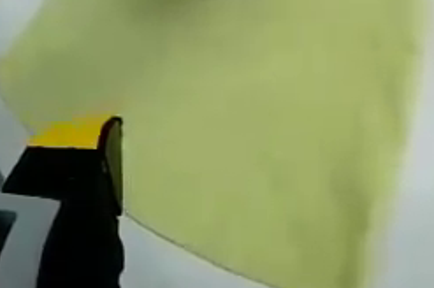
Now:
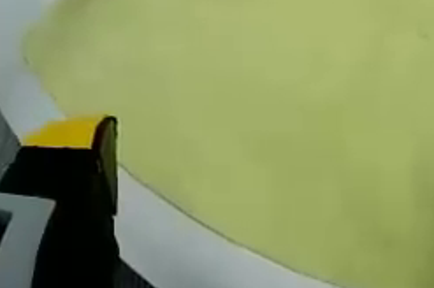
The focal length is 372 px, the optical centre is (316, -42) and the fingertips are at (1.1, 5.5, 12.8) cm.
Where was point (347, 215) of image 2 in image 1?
[268, 217]
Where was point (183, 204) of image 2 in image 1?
[131, 209]
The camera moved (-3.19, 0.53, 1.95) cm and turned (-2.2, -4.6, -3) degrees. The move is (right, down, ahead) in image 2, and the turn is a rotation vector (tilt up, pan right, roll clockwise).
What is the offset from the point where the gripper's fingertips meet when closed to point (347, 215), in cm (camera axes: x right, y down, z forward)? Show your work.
In image 1: (268, 217)
Lens distortion: too large to triangulate
Estimated depth ≈ 13.7 cm
Right of the camera ≈ 1.4 cm
Down from the camera ≈ 11.5 cm
Offset = (right, down, depth) - fingertips = (1.4, 11.5, 13.7) - (1.1, 5.5, 12.8) = (0.3, 6.0, 0.9) cm
Between the fingers? no
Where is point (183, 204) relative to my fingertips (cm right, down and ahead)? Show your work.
In image 1: (131, 209)
Lens distortion: too large to triangulate
Estimated depth ≈ 15.4 cm
Right of the camera ≈ -7.0 cm
Down from the camera ≈ 12.9 cm
Offset = (right, down, depth) - fingertips = (-7.0, 12.9, 15.4) - (1.1, 5.5, 12.8) = (-8.1, 7.4, 2.6) cm
Between the fingers? no
